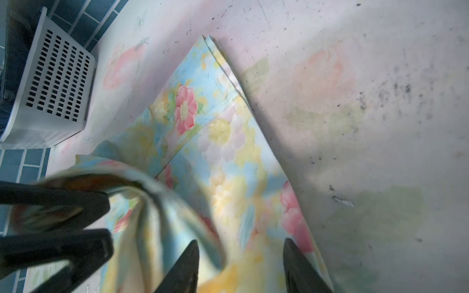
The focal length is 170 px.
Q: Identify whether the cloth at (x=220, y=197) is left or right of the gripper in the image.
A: left
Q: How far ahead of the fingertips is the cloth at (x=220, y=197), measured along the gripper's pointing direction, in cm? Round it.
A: 5 centimetres
